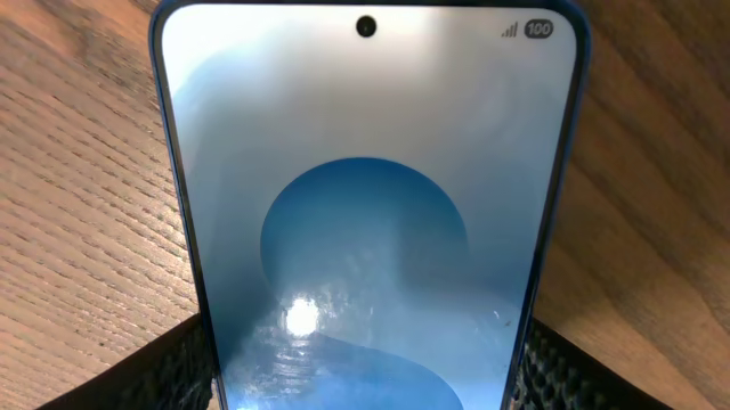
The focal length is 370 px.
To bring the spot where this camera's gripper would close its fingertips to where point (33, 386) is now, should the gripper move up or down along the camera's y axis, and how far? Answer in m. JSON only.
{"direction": "down", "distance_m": 0.018}

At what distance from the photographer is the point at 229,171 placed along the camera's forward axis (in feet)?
0.23

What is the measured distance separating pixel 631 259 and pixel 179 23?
0.11 m

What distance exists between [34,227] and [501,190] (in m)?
0.10

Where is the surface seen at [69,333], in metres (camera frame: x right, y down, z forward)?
(-0.079, 0.034, 0.097)

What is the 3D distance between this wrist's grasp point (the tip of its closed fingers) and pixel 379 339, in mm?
12

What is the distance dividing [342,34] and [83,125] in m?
0.06

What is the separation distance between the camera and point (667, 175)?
8.0 centimetres

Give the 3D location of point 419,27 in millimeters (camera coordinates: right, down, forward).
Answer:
(8, -29, 61)

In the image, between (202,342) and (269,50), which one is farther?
(202,342)

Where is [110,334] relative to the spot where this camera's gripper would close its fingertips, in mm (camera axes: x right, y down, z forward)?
(-67, 1, 2)

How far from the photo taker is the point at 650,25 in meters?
0.07

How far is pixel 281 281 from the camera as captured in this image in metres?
0.08

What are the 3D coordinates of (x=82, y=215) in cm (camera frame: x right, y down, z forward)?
(-6.5, 0.2, 8.4)

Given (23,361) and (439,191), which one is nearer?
(439,191)

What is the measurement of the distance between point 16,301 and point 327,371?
8.1 centimetres

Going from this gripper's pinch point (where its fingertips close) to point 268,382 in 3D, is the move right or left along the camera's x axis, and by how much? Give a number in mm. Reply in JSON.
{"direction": "left", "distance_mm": 23}

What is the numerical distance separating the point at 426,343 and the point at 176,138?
68mm

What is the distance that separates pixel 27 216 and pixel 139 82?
0.04m

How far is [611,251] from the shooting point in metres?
0.09

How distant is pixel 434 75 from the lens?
6.3 cm

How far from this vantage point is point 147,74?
0.238ft

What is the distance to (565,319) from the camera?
95 mm

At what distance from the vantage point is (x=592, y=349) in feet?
0.33
